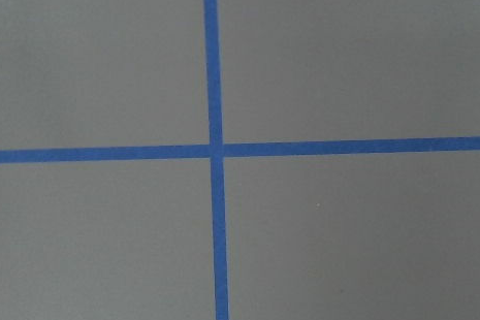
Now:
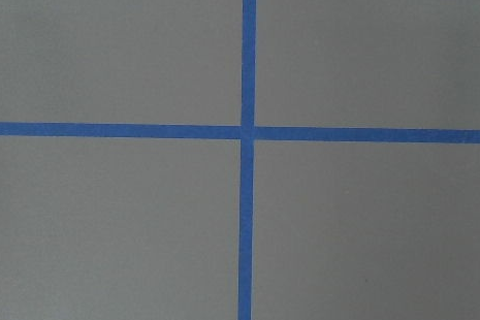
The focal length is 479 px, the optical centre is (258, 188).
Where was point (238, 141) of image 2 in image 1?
[208, 160]
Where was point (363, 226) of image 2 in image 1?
[336, 238]
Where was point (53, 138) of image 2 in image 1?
[26, 165]
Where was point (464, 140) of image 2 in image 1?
[431, 148]
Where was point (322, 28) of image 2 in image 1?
[285, 44]
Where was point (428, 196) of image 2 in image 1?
[399, 205]
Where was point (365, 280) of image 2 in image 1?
[341, 291]
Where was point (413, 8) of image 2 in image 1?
[374, 20]
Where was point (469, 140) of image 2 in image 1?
[436, 148]
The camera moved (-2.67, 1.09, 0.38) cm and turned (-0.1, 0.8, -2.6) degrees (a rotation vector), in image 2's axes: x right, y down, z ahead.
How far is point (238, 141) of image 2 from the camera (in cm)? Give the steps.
In image 1: (208, 160)
Lens distortion: small
With the camera's turn undone = (208, 160) rotated by (0.1, -0.8, 2.6) degrees = (203, 157)
Parallax in x = 203 − 238 = -35 px
Pixels from centre = 203 − 258 = -55 px
Depth = (focal length × move right − pixels from centre × move ahead) / parallax = (479 × (-2.67) − (-55) × 0.38) / (-35) = (-1278.93 − (-20.9)) / (-35) = -1258.03 / (-35) = 35.9 cm
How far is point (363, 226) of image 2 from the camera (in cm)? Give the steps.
In image 1: (336, 238)
Lens distortion: small
With the camera's turn undone = (336, 238) rotated by (0.1, -0.8, 2.6) degrees = (327, 240)
Parallax in x = 327 − 363 = -36 px
Pixels from centre = 327 − 258 = 69 px
Depth = (focal length × move right − pixels from centre × move ahead) / parallax = (479 × (-2.67) − 69 × 0.38) / (-36) = (-1278.93 − 26.22) / (-36) = -1305.15 / (-36) = 36.3 cm
